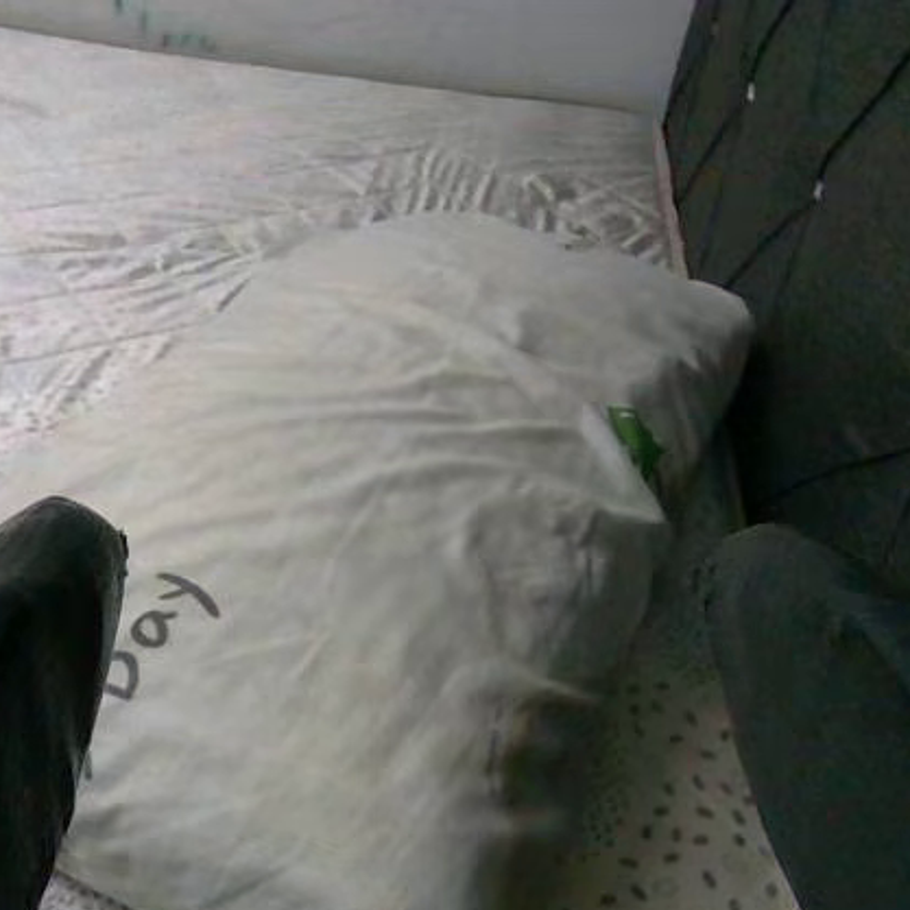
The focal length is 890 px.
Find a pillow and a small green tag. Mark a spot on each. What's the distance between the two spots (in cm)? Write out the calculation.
Pillow: at (378, 496), depth ~ 39.8 cm
Small green tag: at (647, 452), depth ~ 47.9 cm
Offset in the image plane ~ 15.1 cm
Depth offset = 47.9 - 39.8 = 8.1 cm
Distance = sqrt(offset in the image plane**2 + depth offset**2) = sqrt(15.1**2 + 8.1**2) = 17.1 cm
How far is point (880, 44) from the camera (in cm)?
54.7
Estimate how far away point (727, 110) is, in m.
0.883
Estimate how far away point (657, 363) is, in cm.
52.2
